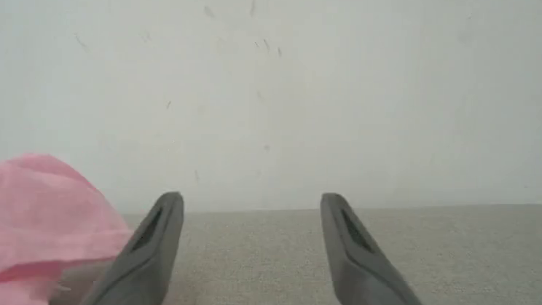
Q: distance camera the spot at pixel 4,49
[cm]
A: about 52.7 cm
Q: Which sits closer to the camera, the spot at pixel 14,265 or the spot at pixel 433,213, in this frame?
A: the spot at pixel 14,265
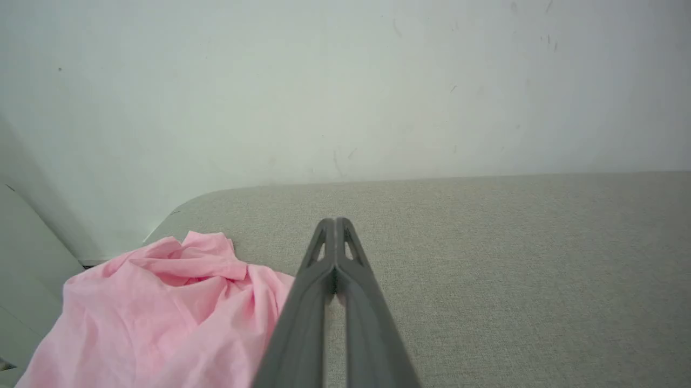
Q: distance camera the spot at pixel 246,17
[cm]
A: about 44.9 cm
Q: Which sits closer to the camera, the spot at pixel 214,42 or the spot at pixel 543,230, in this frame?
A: the spot at pixel 543,230
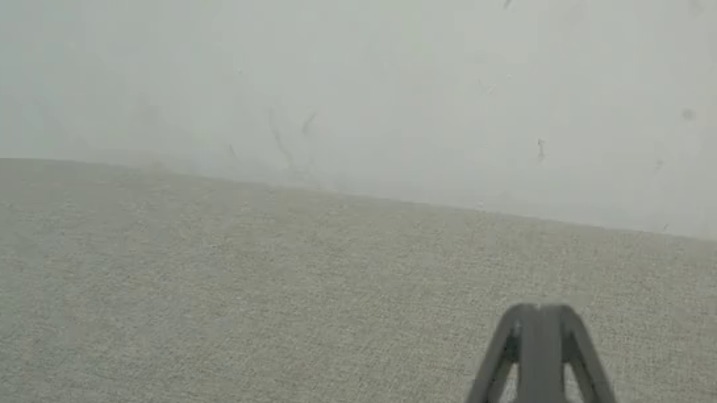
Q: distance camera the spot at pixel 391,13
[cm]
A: about 56.6 cm
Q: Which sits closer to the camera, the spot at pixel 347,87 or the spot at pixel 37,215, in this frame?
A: the spot at pixel 37,215
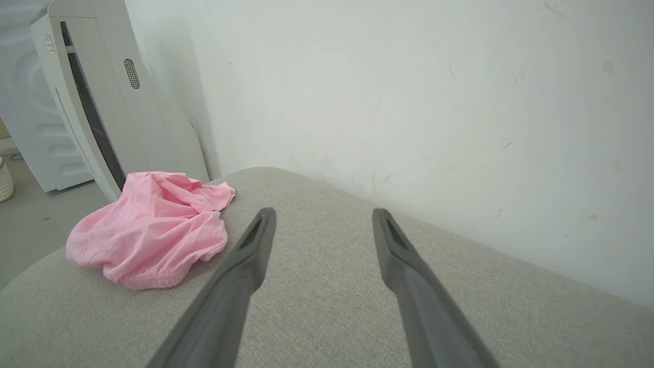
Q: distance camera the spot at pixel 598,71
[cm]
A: about 30.9 cm
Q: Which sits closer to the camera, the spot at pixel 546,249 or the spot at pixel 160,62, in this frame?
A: the spot at pixel 546,249
